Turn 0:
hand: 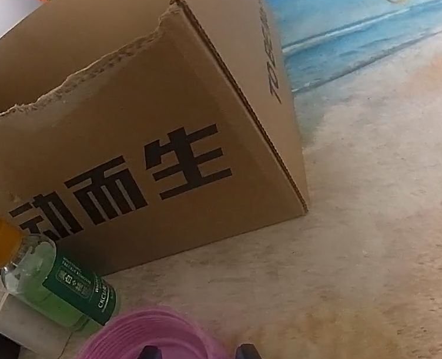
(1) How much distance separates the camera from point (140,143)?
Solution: about 6.3 inches
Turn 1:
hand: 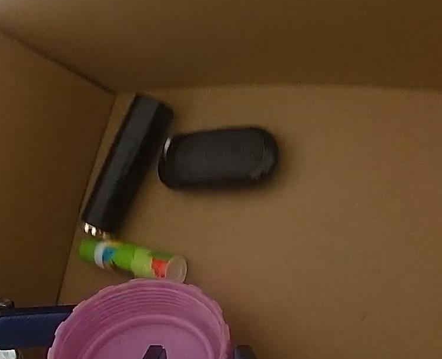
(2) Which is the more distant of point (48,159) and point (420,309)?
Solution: point (48,159)
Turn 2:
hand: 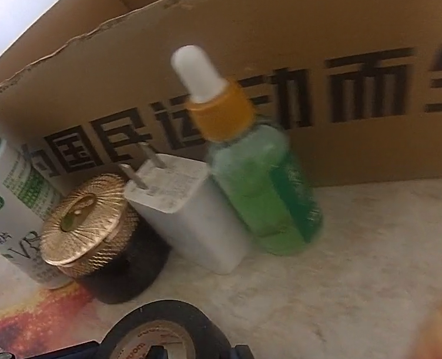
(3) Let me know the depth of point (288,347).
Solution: about 6.1 inches
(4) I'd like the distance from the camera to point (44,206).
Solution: about 8.9 inches
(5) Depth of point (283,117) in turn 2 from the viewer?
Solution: about 6.9 inches
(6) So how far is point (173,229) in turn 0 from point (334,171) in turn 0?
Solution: about 3.1 inches
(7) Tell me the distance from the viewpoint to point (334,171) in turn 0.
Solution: about 7.9 inches
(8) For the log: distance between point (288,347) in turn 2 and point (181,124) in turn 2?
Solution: about 4.1 inches
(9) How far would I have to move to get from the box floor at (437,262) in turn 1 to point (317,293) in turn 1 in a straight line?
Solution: about 1.9 inches
